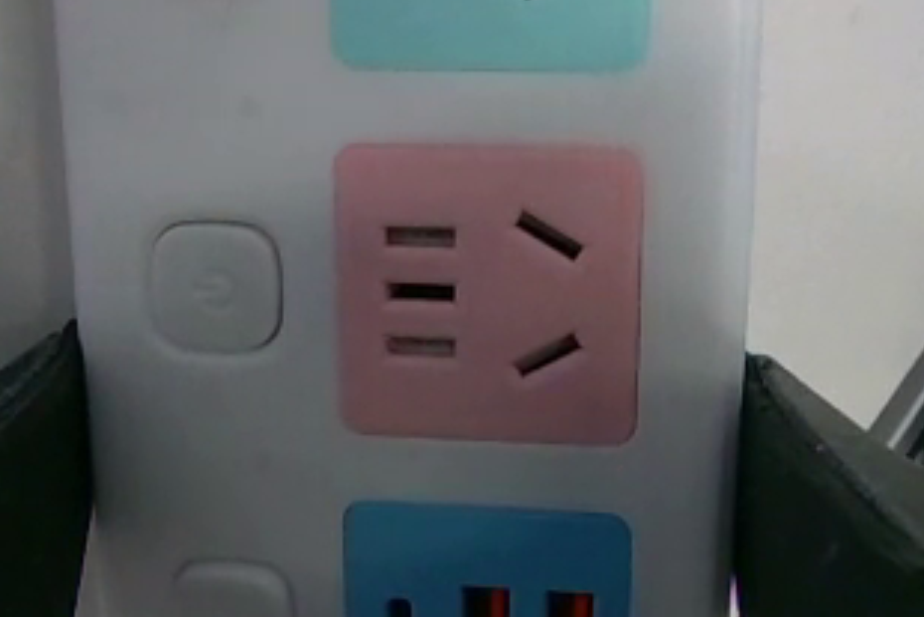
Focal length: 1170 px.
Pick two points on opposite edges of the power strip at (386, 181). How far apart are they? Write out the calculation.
Real size ≈ 7.3 cm
Edges: (70, 181), (749, 181)
Apparent size = 749 - 70 = 679 px
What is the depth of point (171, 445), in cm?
13.5
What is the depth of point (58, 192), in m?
0.150
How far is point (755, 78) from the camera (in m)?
0.119
